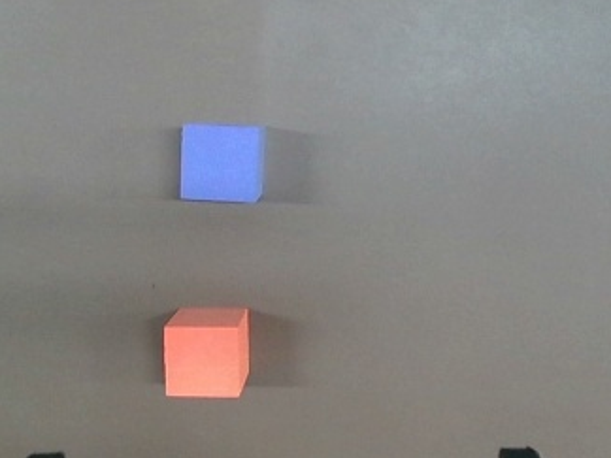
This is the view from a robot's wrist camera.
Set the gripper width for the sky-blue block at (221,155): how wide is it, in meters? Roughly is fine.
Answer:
0.06m
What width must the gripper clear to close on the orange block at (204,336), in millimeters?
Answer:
68mm
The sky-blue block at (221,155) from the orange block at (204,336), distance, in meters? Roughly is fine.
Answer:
0.15m
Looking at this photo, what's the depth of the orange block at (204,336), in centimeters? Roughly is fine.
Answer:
60cm
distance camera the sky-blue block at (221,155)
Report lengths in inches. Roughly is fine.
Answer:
23in
